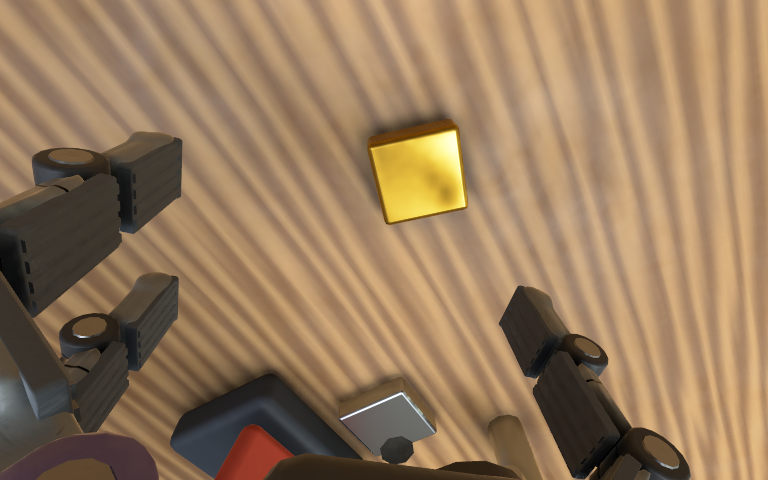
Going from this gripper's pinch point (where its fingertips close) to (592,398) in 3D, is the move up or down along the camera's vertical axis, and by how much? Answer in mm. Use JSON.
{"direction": "down", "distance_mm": 32}

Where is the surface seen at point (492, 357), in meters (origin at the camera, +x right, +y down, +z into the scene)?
(0.079, 0.085, 0.287)

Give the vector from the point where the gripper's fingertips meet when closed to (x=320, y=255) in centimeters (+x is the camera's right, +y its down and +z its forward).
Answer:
(-2.7, -0.3, 8.7)

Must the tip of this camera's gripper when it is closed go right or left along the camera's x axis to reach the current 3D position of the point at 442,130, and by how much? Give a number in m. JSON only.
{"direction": "right", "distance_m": 0.039}

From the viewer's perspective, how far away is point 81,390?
4.05 inches

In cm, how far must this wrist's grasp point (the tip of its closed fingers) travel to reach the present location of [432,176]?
7.4

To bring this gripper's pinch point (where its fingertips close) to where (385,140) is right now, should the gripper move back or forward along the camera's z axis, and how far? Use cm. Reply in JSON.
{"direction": "forward", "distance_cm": 3.9}

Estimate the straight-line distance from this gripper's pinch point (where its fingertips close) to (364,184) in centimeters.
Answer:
8.0

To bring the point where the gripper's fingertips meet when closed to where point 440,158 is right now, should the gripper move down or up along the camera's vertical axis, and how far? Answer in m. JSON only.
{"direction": "up", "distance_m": 0.053}

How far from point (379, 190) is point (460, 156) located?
4.4cm

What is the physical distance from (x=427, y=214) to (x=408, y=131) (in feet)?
0.144

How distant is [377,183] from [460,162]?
0.141 ft

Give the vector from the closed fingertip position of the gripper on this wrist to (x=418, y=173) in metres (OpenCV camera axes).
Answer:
(0.029, -0.046, 0.046)

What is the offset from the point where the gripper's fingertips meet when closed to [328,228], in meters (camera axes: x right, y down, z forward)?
(-0.021, -0.019, 0.079)

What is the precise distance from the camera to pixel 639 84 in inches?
7.87

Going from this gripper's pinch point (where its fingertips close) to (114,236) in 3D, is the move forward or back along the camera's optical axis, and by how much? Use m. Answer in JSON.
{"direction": "back", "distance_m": 0.054}

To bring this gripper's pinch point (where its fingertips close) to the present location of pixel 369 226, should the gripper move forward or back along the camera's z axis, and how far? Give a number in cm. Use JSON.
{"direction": "forward", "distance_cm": 7.9}

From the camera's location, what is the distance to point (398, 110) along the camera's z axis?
0.202 meters

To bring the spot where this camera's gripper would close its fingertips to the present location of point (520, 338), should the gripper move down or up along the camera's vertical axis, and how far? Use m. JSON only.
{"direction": "down", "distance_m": 0.024}

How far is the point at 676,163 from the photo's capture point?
0.725 feet
